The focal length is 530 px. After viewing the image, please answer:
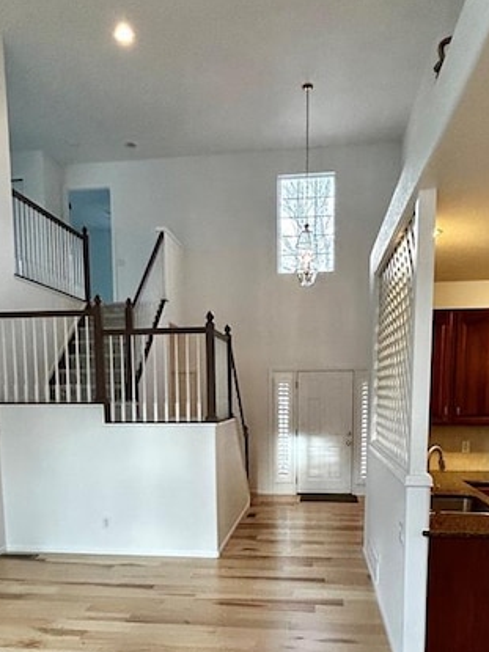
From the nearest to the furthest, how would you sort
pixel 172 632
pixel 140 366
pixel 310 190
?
pixel 172 632
pixel 140 366
pixel 310 190

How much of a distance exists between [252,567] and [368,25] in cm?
534

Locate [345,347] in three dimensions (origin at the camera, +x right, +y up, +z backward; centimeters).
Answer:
(155, -43, -832)

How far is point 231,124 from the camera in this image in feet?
26.5

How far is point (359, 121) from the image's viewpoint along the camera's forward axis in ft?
26.4

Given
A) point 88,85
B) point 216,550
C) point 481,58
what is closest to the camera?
point 481,58

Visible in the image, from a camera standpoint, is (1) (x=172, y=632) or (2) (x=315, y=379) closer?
(1) (x=172, y=632)

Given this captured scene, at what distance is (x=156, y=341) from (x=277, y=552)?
3.08 m

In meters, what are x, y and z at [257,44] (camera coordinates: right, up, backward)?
(0.12, 2.70, -6.31)

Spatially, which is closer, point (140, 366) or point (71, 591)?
point (71, 591)

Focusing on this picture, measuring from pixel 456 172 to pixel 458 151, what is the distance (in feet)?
0.69

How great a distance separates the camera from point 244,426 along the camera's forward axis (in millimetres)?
7587

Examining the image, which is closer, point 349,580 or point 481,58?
point 481,58

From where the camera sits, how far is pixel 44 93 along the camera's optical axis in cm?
725

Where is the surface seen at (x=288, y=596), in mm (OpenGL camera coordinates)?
(344, -2097, -3701)

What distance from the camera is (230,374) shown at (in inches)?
264

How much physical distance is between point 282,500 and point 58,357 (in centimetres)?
384

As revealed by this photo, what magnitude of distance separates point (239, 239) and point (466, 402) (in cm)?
497

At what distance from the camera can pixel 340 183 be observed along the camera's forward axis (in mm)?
8741

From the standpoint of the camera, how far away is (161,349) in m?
6.70

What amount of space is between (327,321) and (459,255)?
441 centimetres

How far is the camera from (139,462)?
5.08 metres

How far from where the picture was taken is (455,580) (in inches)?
98.0
